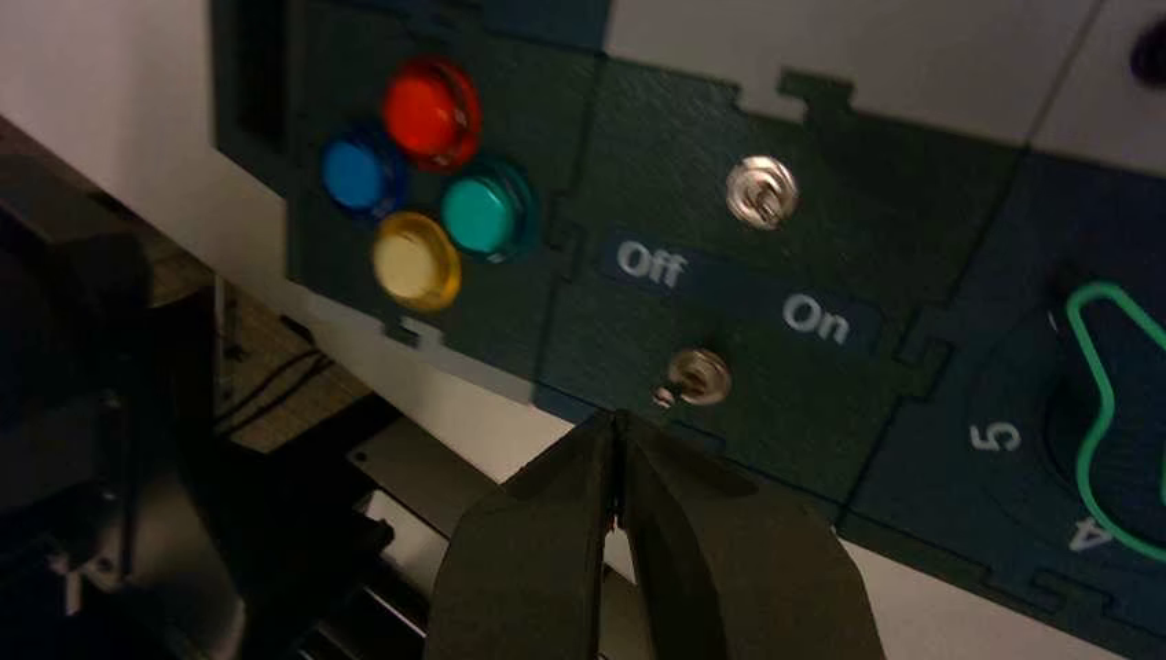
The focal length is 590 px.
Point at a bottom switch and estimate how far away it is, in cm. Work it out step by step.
Position in the image: (699, 374)
Endpoints: (666, 378), (730, 378)
Apparent span = 730 - 666 = 64 px
Physical span ≈ 1.9 cm
Depth = focal length * physical span / apparent span = 590 * 1.9 / 64 = 17.5 cm
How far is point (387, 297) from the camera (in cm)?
20.8
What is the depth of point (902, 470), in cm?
15.5
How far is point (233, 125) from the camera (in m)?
0.21
